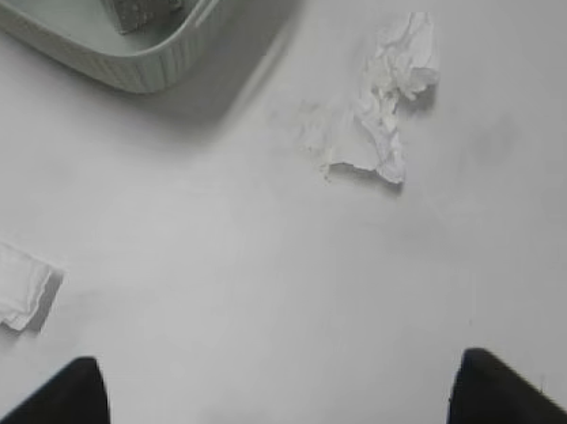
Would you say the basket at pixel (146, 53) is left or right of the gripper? left
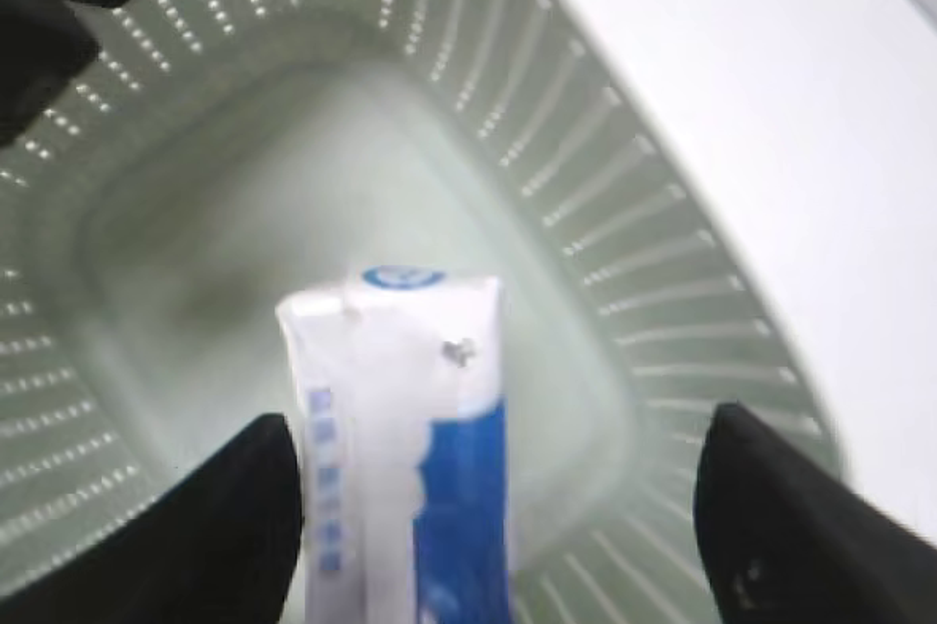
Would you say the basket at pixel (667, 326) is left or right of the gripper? right
